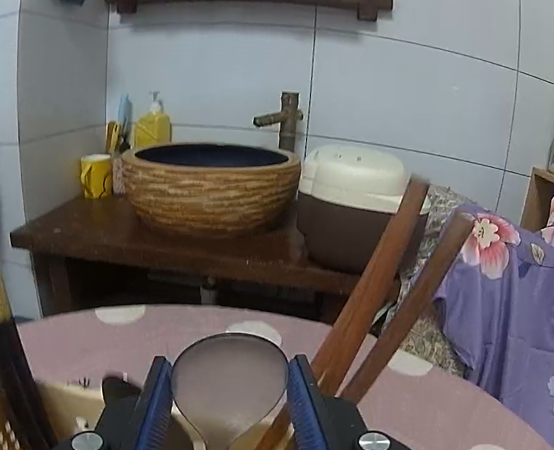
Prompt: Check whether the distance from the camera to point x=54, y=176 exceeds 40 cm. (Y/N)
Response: Y.

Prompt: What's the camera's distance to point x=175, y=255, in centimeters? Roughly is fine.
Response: Roughly 70 cm.

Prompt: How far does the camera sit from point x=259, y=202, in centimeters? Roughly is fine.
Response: Roughly 75 cm.

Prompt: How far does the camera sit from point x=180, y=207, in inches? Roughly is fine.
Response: Roughly 28 in.

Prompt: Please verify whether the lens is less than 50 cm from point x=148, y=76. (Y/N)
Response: N.

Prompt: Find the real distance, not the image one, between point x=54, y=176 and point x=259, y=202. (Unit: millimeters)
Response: Roughly 535 mm.

